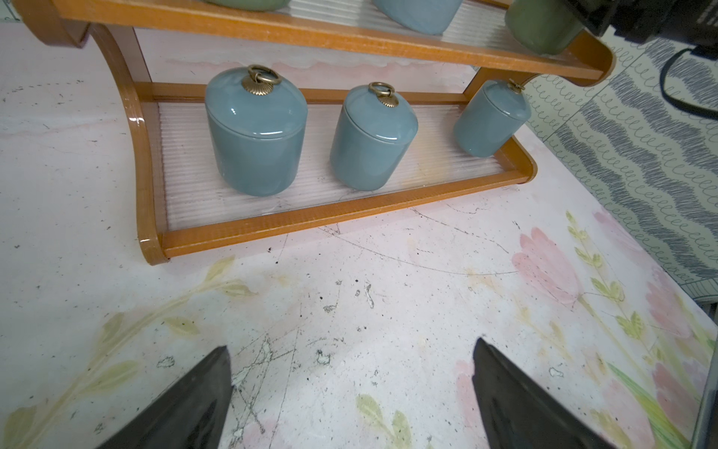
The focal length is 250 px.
What's the camera's distance to the shelf @ (349, 213)? 0.256 m
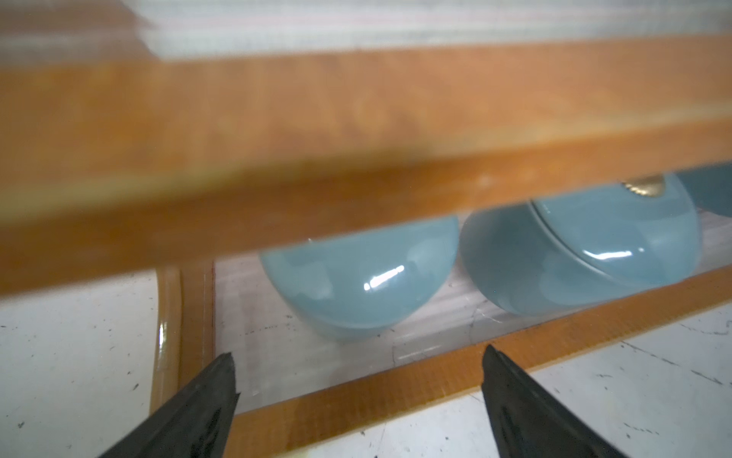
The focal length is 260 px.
What's the camera's distance to the neighbour canister @ (574, 258)? 0.100 m
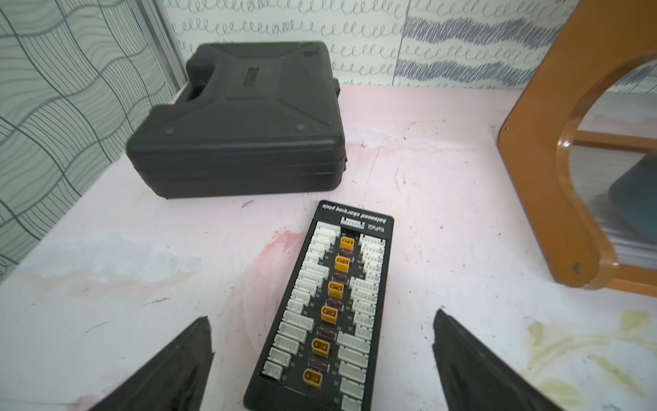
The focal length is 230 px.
What's the camera's distance to the surface at (119, 134)? 0.327 m
